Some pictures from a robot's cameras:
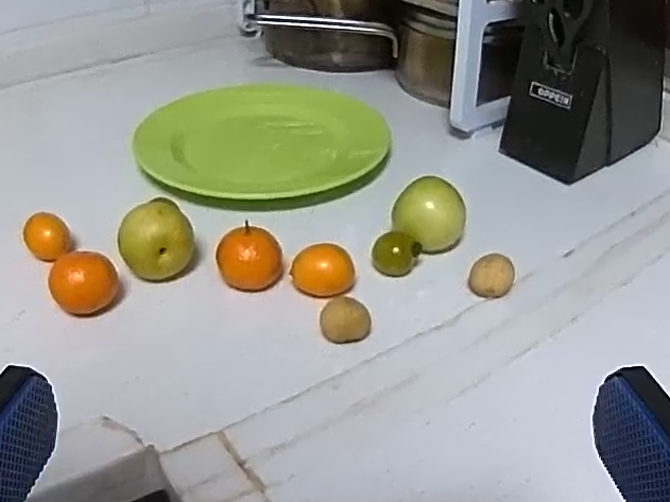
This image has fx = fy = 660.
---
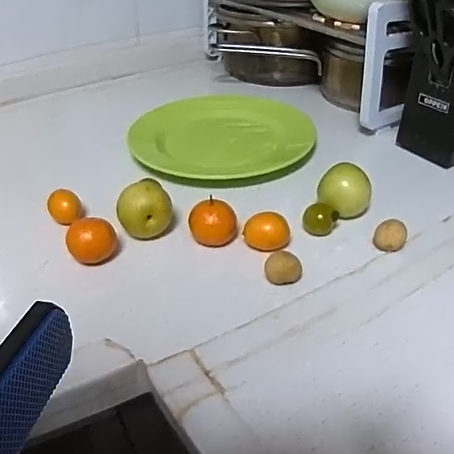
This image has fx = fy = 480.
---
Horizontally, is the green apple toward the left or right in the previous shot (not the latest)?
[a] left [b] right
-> a
